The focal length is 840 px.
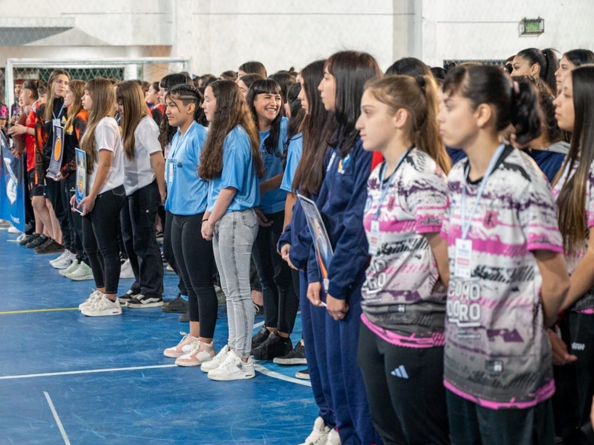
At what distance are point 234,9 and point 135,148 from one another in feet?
33.2

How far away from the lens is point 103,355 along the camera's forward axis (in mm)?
5394

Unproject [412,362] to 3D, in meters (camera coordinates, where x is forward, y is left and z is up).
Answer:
(2.61, -0.36, -0.43)

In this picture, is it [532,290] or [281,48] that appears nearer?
[532,290]

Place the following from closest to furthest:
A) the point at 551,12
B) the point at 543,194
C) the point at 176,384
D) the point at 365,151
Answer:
1. the point at 543,194
2. the point at 365,151
3. the point at 176,384
4. the point at 551,12

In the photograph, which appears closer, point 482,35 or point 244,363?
point 244,363

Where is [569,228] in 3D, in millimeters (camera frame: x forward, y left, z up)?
(2778, -895, -20)

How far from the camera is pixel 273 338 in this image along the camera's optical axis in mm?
5297

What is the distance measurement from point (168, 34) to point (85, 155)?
10345 millimetres

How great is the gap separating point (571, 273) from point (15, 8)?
1481 cm

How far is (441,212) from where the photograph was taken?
259 cm

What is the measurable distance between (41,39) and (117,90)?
10771 mm

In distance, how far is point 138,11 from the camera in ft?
52.8

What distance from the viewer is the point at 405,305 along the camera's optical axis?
266 cm

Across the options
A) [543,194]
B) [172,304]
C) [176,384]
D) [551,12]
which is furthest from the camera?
[551,12]

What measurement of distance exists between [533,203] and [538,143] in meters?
1.18

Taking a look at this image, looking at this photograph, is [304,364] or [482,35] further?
[482,35]

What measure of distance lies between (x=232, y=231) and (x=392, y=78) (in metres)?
2.13

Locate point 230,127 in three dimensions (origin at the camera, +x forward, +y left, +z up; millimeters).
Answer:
(4760, 377, 538)

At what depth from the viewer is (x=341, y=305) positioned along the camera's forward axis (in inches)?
121

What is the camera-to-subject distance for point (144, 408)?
441 centimetres

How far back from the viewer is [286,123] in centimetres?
544

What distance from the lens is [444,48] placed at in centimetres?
1604
